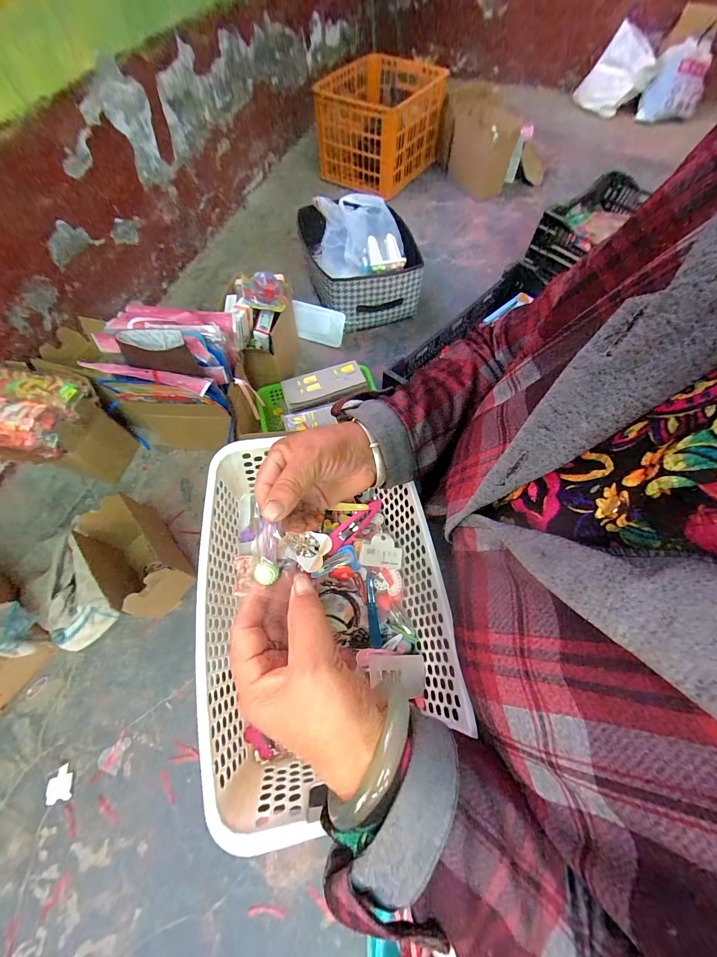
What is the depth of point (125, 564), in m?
0.654
